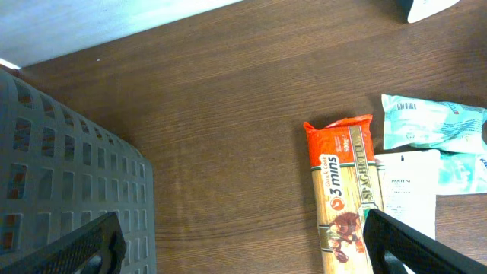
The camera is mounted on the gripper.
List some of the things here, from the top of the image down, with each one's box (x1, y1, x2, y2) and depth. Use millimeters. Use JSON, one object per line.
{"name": "blue and white object", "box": [0, 0, 241, 67], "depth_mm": 477}
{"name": "gray plastic basket", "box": [0, 70, 156, 274], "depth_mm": 208}
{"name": "teal plastic packet", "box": [382, 94, 487, 154], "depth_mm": 314}
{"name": "orange spaghetti packet", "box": [304, 115, 383, 274], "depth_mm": 322}
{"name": "teal plastic packet", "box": [438, 153, 487, 195], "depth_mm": 301}

